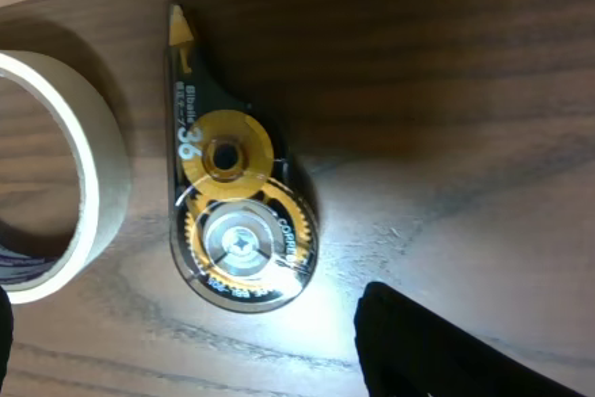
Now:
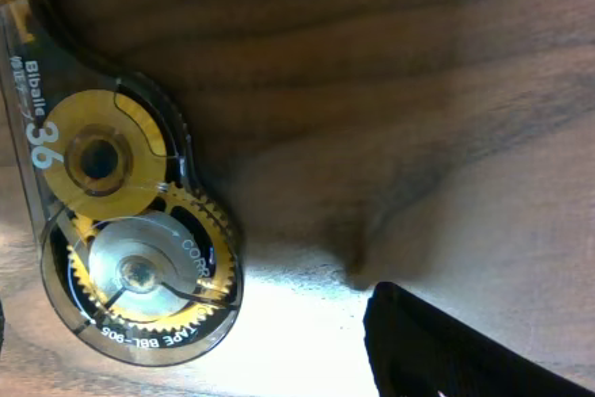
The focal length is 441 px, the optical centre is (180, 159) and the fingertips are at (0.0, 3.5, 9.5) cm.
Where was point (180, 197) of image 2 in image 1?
[279, 190]
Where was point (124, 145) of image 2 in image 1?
[244, 149]
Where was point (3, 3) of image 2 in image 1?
[175, 46]
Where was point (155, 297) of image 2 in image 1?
[250, 260]
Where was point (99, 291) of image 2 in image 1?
[208, 253]
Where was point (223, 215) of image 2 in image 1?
[307, 207]
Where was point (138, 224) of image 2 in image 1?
[245, 206]
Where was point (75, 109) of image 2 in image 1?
[214, 121]
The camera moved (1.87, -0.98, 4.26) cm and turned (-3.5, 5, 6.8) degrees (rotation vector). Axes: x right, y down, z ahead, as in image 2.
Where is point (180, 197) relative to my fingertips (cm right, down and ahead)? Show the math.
In image 1: (279, 190)
Lens distortion: small
Without the rotation = (279, 190) rotated by (3.5, -5, -6.8) degrees = (241, 153)
Disparity in x = 241 − 180 = 61 px
Pixels from centre = 241 − 180 = 61 px
Depth = (focal length × move right − pixels from centre × move ahead) / disparity = (441 × 1.87 − 61 × 4.26) / 61 = (824.67 − 259.86) / 61 = 564.81 / 61 = 9.3 cm
Right of the camera = (x − centre x) × depth / focal length = (180 − 180) × 9.3 / 441 = 0.0 cm
Down from the camera = (y − centre y) × depth / focal length = (197 − 159) × 9.3 / 441 = 0.8 cm
From the fingertips = (right, down, depth) − fingertips = (0.0, 0.8, 9.3) − (0.0, 3.5, 9.5) = (0.0, -2.7, -0.2) cm
Would the fingertips close on that exact spot? no
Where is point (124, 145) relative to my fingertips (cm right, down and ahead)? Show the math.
In image 1: (244, 149)
Lens distortion: small
Without the rotation = (244, 149) rotated by (3.5, -5, -6.8) degrees = (202, 117)
Disparity in x = 202 − 124 = 78 px
Pixels from centre = 202 − 180 = 22 px
Depth = (focal length × move right − pixels from centre × move ahead) / disparity = (441 × 1.87 − 22 × 4.26) / 78 = (824.67 − 93.72) / 78 = 730.95 / 78 = 9.4 cm
Right of the camera = (x − centre x) × depth / focal length = (124 − 180) × 9.4 / 441 = -1.2 cm
Down from the camera = (y − centre y) × depth / focal length = (145 − 159) × 9.4 / 441 = -0.3 cm
From the fingertips = (right, down, depth) − fingertips = (-1.2, -0.3, 9.4) − (0.0, 3.5, 9.5) = (-1.2, -3.8, -0.1) cm
Would the fingertips close on that exact spot? no
